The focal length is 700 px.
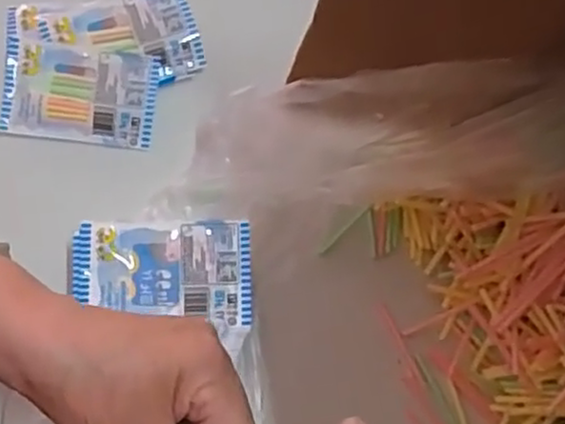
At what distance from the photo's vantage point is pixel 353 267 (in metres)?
0.46

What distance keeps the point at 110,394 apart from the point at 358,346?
8.10 inches

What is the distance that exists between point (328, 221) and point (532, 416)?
16.3cm

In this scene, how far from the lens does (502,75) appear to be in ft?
1.30

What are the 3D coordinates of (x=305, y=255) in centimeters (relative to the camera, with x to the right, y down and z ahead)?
(1.3, 2.9, 45.7)

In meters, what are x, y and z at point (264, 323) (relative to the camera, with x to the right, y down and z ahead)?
(-0.013, 0.072, 0.445)

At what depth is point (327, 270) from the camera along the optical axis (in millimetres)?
457

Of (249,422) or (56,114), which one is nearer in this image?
(249,422)

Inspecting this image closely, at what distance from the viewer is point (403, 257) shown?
0.47 meters

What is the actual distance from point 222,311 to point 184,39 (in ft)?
0.66

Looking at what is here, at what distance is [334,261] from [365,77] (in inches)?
4.72

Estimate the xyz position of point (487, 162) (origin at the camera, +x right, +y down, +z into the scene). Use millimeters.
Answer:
(101, -23, 379)

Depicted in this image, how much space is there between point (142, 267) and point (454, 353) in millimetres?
197

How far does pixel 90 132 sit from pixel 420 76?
216 mm

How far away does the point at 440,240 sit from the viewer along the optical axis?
46.3 centimetres

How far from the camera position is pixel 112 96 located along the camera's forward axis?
471 millimetres

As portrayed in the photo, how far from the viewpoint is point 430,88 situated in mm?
401

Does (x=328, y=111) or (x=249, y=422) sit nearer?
(x=249, y=422)

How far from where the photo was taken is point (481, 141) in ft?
1.27

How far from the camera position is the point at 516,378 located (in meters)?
0.42
